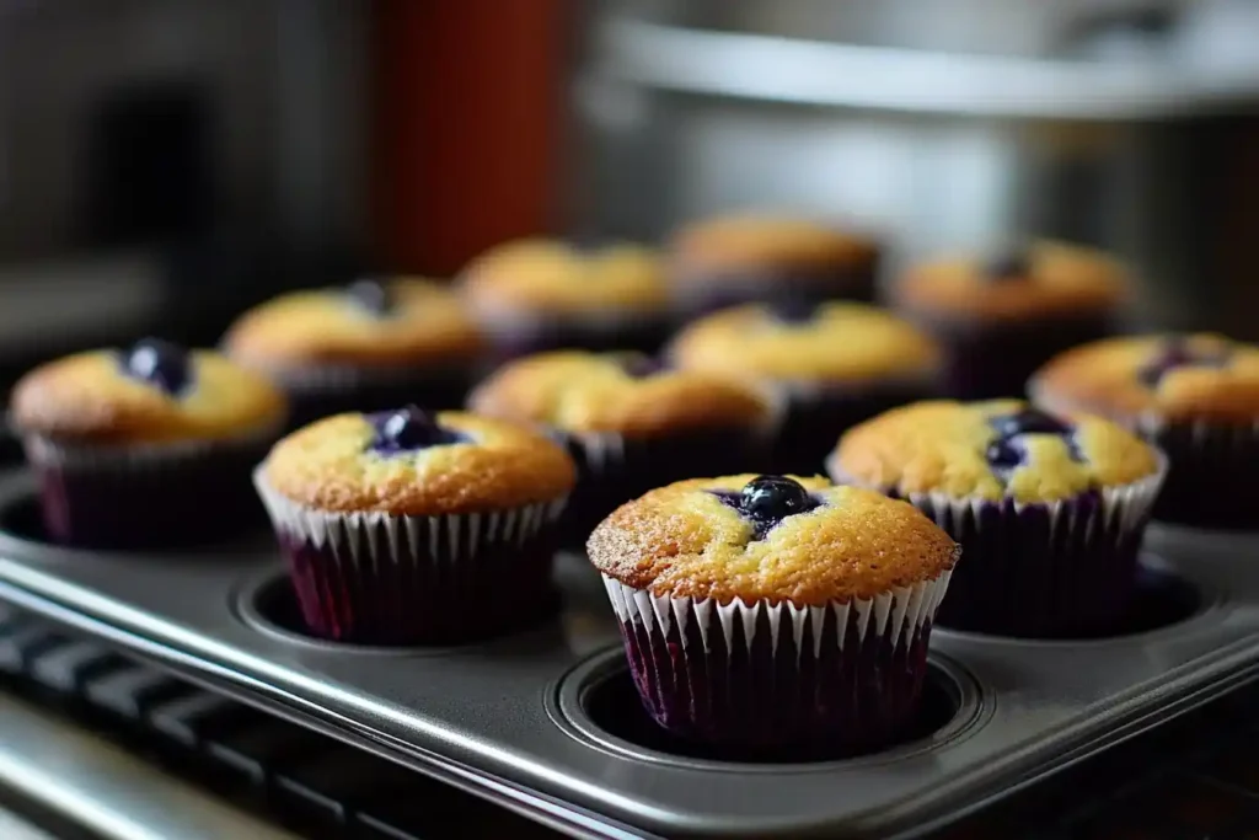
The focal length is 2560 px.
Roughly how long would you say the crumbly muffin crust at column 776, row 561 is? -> About 7.1 cm
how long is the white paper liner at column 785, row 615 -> About 6.0 cm
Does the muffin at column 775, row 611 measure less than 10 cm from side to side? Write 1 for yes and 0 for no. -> 1
